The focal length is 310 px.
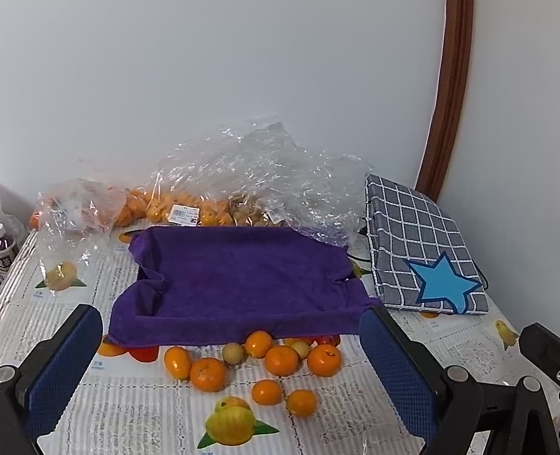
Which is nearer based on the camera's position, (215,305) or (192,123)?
(215,305)

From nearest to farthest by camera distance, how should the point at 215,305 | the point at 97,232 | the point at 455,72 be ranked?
the point at 215,305 < the point at 97,232 < the point at 455,72

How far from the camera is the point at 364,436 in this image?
289 mm

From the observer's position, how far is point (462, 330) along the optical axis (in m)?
0.446

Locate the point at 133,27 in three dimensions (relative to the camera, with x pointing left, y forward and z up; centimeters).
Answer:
(26.4, 45.5, 38.6)

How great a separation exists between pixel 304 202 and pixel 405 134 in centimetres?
38.1

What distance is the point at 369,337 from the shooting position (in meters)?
0.111

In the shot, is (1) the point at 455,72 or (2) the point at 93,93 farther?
(1) the point at 455,72

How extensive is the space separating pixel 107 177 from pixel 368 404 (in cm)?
65.1

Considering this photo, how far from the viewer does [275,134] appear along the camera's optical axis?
63.9 centimetres

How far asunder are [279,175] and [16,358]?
547mm

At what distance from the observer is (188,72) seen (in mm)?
538

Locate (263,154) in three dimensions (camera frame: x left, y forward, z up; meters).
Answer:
(0.032, 0.614, 0.147)

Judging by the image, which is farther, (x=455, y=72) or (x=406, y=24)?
(x=455, y=72)

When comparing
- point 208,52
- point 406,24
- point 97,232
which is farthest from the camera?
point 406,24

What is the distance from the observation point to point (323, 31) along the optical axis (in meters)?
0.561

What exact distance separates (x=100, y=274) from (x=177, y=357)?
215mm

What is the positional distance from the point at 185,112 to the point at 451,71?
2.183 ft

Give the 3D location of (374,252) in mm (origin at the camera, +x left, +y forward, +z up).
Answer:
(-177, 558, -47)

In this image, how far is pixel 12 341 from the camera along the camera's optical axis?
0.281 metres

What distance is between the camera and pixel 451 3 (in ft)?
1.806

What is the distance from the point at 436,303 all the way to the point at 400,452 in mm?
260

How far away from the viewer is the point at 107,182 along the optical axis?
1.990ft
